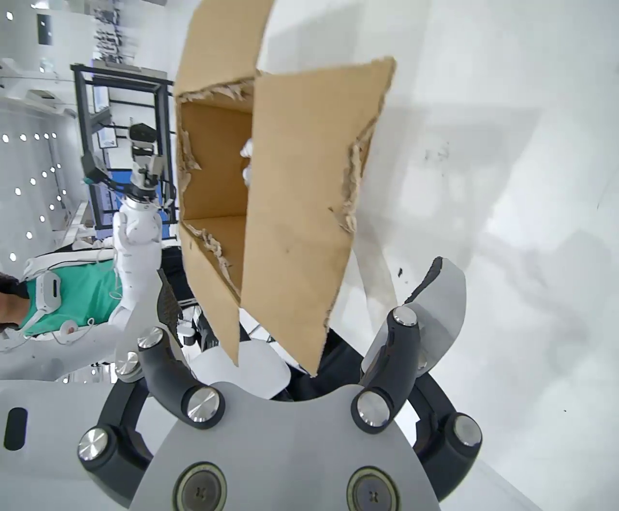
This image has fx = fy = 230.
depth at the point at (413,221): 26.2 cm.
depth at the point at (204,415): 5.5 cm.
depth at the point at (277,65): 41.5 cm.
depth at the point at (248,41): 19.3 cm.
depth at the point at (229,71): 22.3 cm.
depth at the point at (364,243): 32.3 cm.
